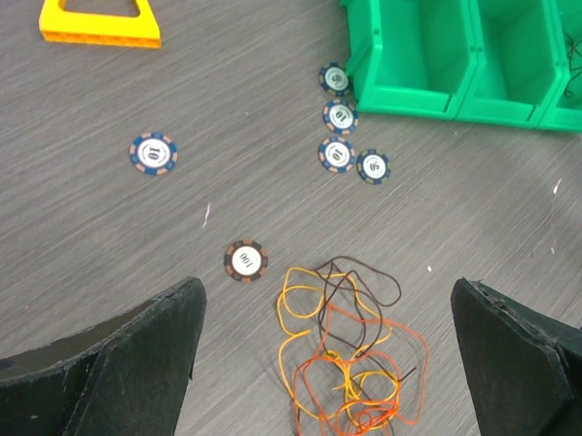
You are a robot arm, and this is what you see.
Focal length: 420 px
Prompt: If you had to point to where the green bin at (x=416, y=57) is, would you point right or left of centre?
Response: Right.

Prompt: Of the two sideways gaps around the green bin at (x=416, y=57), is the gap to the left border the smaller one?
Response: No.

